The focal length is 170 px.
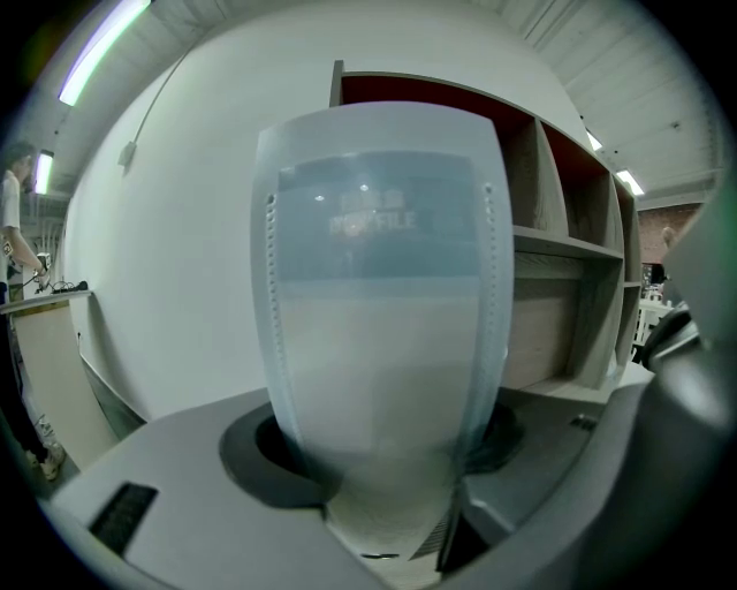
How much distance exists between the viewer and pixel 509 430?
4.5cm

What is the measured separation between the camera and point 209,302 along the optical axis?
1.001 feet

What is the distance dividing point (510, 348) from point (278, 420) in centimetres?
44.1

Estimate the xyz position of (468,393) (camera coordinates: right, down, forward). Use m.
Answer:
(0.035, 0.036, 0.053)

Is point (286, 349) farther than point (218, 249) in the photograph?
No

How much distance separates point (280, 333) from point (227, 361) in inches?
16.80

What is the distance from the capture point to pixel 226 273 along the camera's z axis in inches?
11.73

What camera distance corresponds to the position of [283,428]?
62 millimetres

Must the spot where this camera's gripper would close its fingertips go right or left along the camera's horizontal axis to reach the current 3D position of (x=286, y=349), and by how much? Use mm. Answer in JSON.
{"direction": "left", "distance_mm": 38}

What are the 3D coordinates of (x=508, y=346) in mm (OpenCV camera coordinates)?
(304, 114, 317)

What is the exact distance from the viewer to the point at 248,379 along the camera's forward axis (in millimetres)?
328

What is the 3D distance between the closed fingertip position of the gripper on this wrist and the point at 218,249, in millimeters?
404

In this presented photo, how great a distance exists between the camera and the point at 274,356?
0.192ft

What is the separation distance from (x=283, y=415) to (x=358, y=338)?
0.167 feet

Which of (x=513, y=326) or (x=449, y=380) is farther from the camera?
(x=513, y=326)

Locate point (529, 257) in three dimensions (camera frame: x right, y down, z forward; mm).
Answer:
(317, -75, 273)

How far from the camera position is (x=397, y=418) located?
0.185 ft

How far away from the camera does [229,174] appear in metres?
0.27

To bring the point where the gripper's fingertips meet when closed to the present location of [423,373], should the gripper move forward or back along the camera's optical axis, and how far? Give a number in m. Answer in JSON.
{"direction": "back", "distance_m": 0.056}

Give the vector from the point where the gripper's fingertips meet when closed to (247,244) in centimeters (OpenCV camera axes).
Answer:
(-25.0, -15.1, 18.2)

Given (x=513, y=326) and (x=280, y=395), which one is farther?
(x=513, y=326)

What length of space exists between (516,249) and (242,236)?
51.6 centimetres

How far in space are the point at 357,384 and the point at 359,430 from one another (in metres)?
0.02

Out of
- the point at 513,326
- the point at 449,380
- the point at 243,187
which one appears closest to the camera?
the point at 449,380

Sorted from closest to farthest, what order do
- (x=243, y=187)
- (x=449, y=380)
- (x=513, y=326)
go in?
(x=449, y=380)
(x=243, y=187)
(x=513, y=326)

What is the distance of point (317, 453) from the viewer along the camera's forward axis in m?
0.06

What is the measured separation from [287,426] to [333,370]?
0.04 meters
